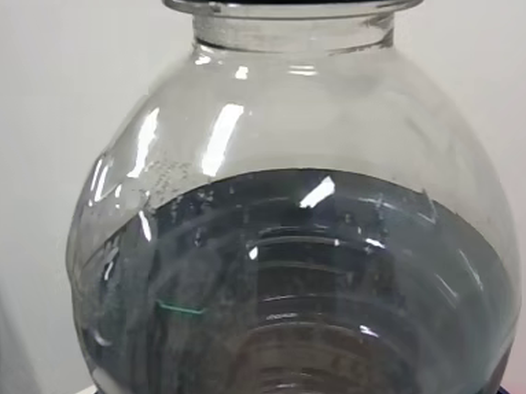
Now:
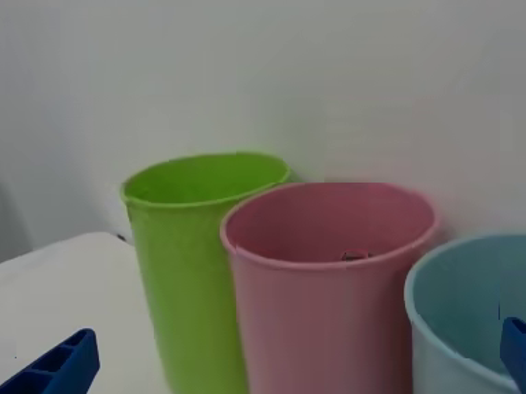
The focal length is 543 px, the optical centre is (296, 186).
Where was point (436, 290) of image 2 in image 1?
out of view
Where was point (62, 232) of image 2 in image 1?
[70, 375]
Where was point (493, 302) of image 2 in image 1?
out of view
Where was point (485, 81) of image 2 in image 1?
out of view
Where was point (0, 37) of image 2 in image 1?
[9, 167]
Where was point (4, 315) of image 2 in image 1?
out of view
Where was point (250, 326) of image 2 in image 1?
out of view
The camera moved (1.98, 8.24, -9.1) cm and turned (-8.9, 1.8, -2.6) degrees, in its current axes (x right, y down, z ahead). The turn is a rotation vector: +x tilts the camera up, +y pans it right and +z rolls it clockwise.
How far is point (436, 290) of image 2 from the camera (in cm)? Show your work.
In image 1: out of view, so can't triangulate
Depth by eye: about 33.6 cm
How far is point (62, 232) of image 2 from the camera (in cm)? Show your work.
In image 1: (70, 375)
Lens distortion: small
With the camera's turn undone = (70, 375) rotated by (8.9, -1.8, 2.6) degrees = (53, 276)
Disparity in y = 276 - 232 = 44 px
Pixels from centre = 276 - 186 = 90 px
Depth = (focal length * move down - pixels from centre * move ahead) / disparity = (543 * 8.24 - 90 * (-9.1)) / 44 = (4474.32 - (-819)) / 44 = 5293.32 / 44 = 120.3 cm
